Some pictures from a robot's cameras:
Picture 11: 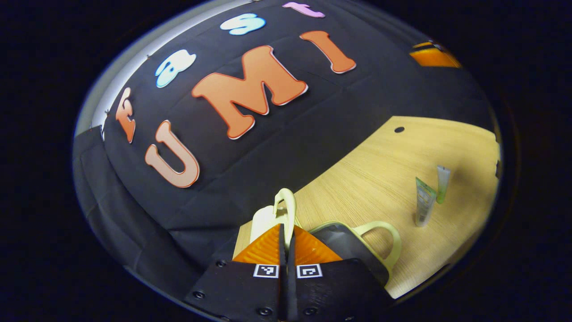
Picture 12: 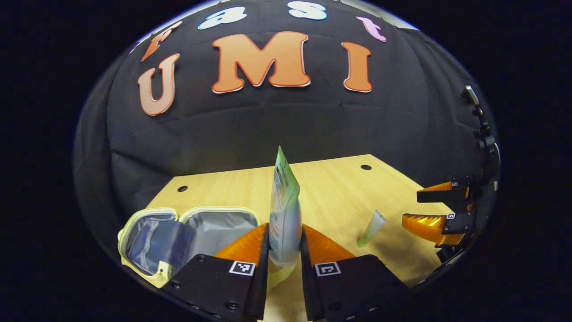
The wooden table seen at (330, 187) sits 514 mm from the camera.
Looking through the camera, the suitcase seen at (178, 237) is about 222 mm away.
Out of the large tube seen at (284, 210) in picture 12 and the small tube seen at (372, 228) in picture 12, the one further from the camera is the small tube.
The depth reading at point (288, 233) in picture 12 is 103 mm.
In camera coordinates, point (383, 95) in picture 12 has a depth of 546 mm.
